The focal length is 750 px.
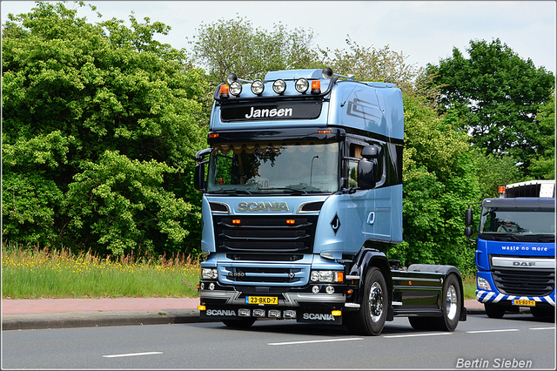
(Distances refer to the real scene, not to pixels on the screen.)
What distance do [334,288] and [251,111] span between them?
3275mm

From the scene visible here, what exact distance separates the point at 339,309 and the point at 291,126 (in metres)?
3.02

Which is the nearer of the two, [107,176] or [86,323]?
[86,323]

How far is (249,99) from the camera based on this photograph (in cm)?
1263

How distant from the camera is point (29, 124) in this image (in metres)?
31.5

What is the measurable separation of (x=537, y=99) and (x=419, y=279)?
44572 millimetres

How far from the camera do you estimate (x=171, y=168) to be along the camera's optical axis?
1277 inches

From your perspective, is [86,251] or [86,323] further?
[86,251]

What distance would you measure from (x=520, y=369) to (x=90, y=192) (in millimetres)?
25266

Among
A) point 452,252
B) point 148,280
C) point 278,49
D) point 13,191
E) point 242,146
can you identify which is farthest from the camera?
point 278,49

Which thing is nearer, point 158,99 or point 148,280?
point 148,280

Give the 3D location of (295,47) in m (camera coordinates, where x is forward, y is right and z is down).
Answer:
(46.56, 1.06, -8.59)

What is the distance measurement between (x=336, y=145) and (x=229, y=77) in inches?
92.3

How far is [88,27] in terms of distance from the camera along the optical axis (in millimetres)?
33094

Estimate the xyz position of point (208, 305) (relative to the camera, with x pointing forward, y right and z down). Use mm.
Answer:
(12438, -1166, 1991)

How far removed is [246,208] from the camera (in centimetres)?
1195

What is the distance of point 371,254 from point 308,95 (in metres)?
2.79

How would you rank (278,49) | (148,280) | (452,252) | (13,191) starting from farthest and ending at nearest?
(278,49)
(452,252)
(13,191)
(148,280)

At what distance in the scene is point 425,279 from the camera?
1409 centimetres

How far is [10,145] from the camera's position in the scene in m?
30.9

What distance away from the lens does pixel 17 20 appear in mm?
35281

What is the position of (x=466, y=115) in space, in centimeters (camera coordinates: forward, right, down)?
(5416, 1365, -508)

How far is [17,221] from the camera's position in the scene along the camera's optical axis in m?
30.0
